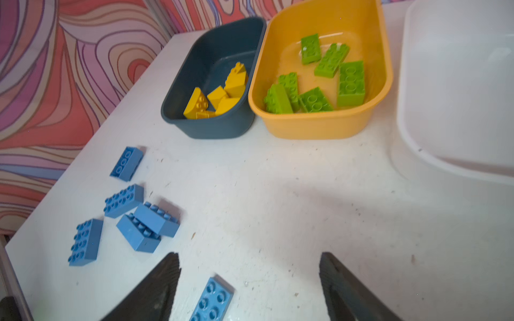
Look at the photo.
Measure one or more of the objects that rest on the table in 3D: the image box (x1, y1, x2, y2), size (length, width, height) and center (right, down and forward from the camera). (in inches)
1. blue toy brick: [116, 214, 161, 253], [2.4, 1.1, 1.3], [-6.8, 4.0, 10.3] in
2. blue toy brick: [134, 202, 179, 237], [2.5, 1.0, 1.2], [-5.7, 3.2, 10.3] in

